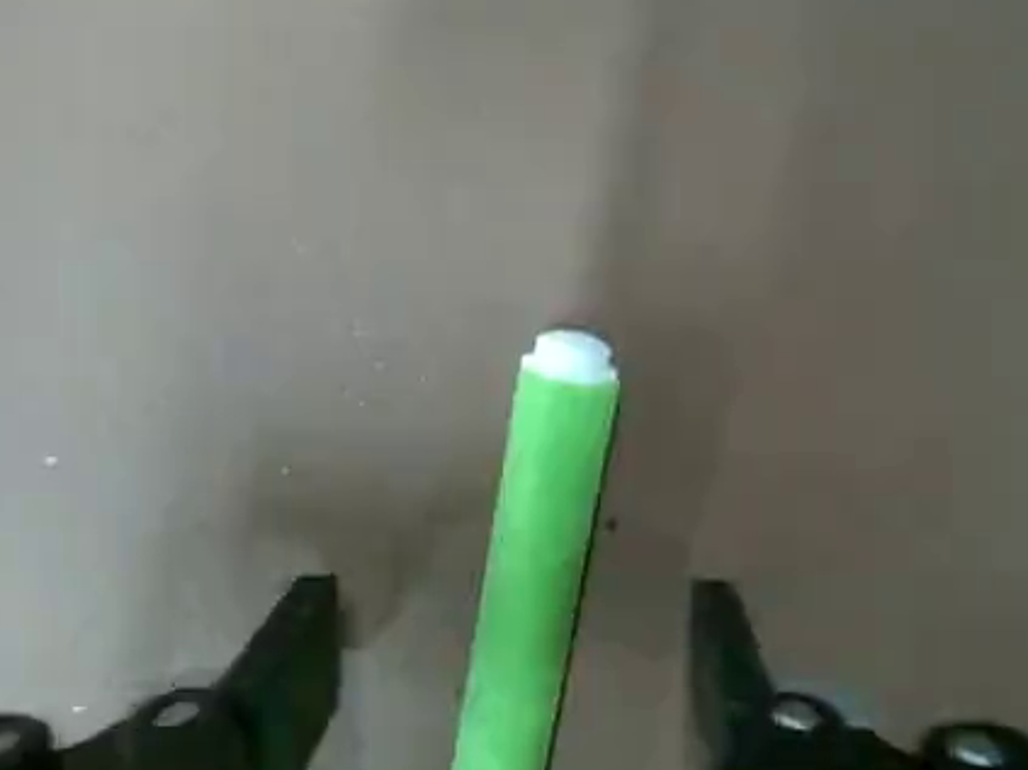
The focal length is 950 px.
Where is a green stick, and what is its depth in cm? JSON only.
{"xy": [540, 567], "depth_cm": 14.0}
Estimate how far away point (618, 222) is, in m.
0.143
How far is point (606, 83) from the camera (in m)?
0.141
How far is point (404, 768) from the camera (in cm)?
15.4
